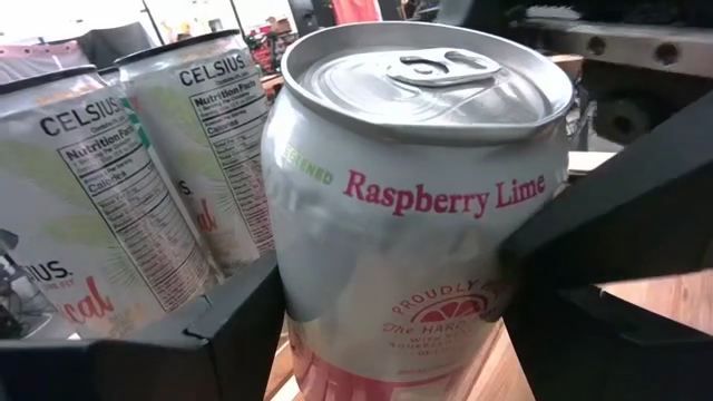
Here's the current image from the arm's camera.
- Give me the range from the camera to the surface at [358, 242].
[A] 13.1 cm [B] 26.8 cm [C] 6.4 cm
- C
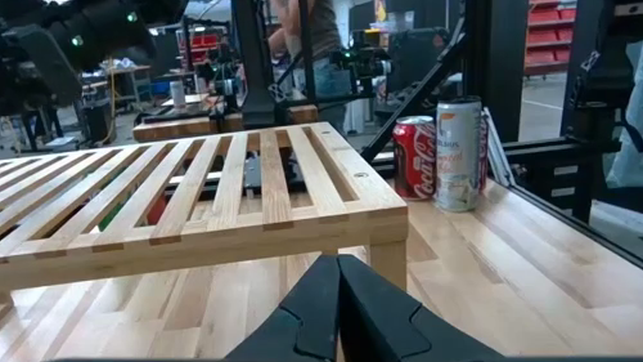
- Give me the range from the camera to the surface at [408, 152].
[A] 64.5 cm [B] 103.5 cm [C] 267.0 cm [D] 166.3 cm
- A
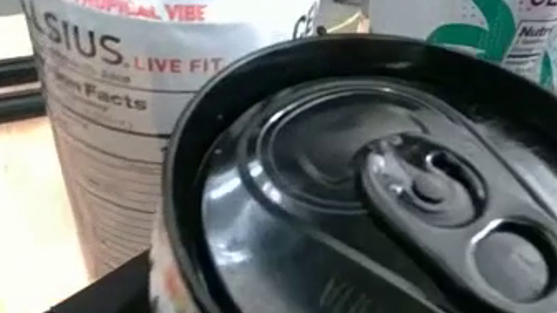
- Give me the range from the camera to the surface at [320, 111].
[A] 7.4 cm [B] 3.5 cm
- A
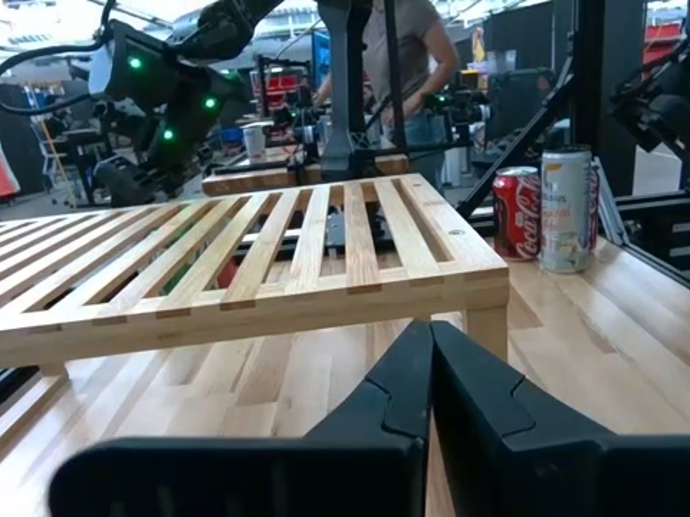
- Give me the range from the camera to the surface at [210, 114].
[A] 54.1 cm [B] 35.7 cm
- A
